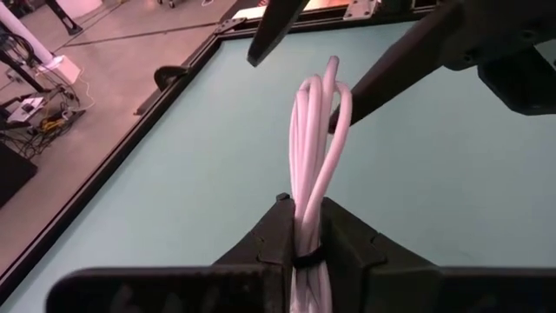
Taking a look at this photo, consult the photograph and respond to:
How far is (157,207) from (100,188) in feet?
0.428

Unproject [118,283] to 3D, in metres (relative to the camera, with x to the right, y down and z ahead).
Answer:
(-0.020, 0.015, 0.034)

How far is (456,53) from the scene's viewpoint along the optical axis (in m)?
0.083

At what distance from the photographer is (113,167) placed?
0.428m

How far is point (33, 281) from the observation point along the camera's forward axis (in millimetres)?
326

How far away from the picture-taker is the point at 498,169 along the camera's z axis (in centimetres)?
25.0

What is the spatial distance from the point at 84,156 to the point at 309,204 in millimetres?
2588

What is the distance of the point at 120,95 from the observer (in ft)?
8.775

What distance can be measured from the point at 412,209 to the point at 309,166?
19.9 centimetres

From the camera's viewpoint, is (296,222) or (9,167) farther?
(9,167)

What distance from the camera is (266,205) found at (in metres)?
0.299

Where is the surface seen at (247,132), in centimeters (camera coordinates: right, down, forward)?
(-4.7, -3.7, 39.1)

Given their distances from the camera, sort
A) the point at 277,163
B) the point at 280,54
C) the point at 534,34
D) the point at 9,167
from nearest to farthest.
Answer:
the point at 534,34, the point at 277,163, the point at 280,54, the point at 9,167

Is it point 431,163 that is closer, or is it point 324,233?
point 324,233

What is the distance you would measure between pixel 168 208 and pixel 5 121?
3.415m

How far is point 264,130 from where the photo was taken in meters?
0.381

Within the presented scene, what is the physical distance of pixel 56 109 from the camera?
2781mm

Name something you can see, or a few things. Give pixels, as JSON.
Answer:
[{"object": "white USB-C cable", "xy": [314, 138]}]
